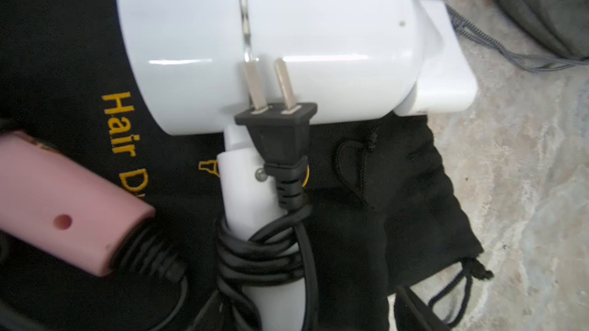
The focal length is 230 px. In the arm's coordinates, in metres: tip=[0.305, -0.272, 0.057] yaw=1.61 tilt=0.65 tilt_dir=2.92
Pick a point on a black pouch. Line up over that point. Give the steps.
Black pouch: at (58, 47)
Where the gripper would land: (310, 296)
Gap right in the image: about -0.131 m
Gap up in the image: about 0.114 m
Image right, in the arm's axes = (cos(yaw), sin(yaw)) = (cos(1.61), sin(1.61)) = (-0.039, 0.999)
Image up, in the arm's axes = (-sin(yaw), cos(yaw)) = (-0.999, -0.039)
Move = gap right * image right + gap up * image up = -0.131 * (-0.039, 0.999) + 0.114 * (-0.999, -0.039) = (-0.109, -0.135) m
Target = tip + move = (0.305, -0.272) + (-0.109, -0.135) = (0.196, -0.407) m
Length of the move = sqrt((-0.109)^2 + (-0.135)^2) = 0.174 m
Lined up before moving (within 0.02 m)? 0.174 >= 0.02, so no
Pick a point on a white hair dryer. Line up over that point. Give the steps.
White hair dryer: at (288, 39)
Where the gripper would land: (310, 296)
Gap right in the image: about -0.012 m
Gap up in the image: about 0.094 m
Image right, in the arm's axes = (cos(yaw), sin(yaw)) = (cos(1.61), sin(1.61)) = (-0.039, 0.999)
Image up, in the arm's axes = (-sin(yaw), cos(yaw)) = (-0.999, -0.039)
Move = gap right * image right + gap up * image up = -0.012 * (-0.039, 0.999) + 0.094 * (-0.999, -0.039) = (-0.093, -0.016) m
Target = tip + move = (0.305, -0.272) + (-0.093, -0.016) = (0.212, -0.288) m
Length of the move = sqrt((-0.093)^2 + (-0.016)^2) = 0.094 m
Lined up before moving (within 0.02 m)? 0.094 >= 0.02, so no
